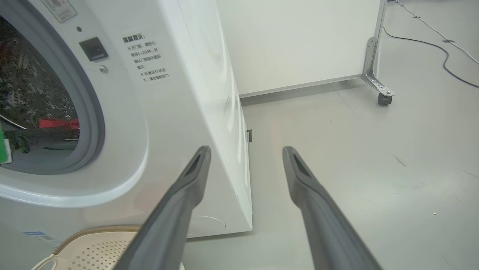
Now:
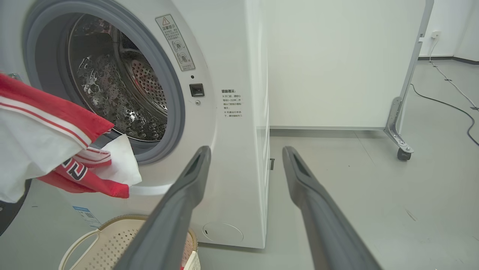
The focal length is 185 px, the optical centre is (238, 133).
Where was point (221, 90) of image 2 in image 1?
[123, 39]
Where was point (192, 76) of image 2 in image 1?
[79, 28]
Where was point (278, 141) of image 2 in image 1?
[252, 111]
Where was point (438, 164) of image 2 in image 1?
[420, 103]
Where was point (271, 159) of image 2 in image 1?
[248, 130]
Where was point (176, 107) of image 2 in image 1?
[77, 85]
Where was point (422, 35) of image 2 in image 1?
out of view
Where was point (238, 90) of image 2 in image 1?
[148, 35]
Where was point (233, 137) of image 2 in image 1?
[168, 111]
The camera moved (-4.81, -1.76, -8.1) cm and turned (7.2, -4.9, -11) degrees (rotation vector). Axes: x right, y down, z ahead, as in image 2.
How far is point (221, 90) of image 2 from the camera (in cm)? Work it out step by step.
In image 1: (123, 39)
Lens distortion: small
Corrected for the turn = (123, 39) rotated by (-7.2, 4.9, 11) degrees = (165, 53)
Parallax in x = 165 - 221 = -56 px
Pixels from centre = 165 - 238 = -73 px
Depth = (focal length * move right - pixels from centre * move ahead) / parallax = (185 * (-4.81) - (-73) * (-8.1)) / (-56) = (-889.85 - 591.3) / (-56) = -1481.15 / (-56) = 26.4 cm
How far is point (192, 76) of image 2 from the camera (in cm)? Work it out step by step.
In image 1: (79, 28)
Lens distortion: too large to triangulate
Depth by eye ~ 27.2 cm
